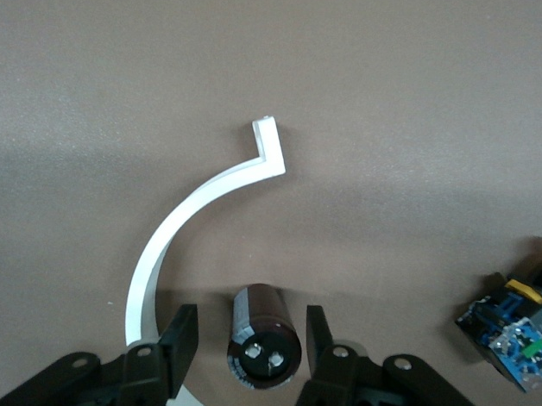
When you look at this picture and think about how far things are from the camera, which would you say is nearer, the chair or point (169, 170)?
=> I can't find the chair in this picture.
quick q: point (513, 306) under 30 centimetres from the cam?
=> Yep
Find the depth of point (357, 150). Answer in cm.
=> 17.4 centimetres
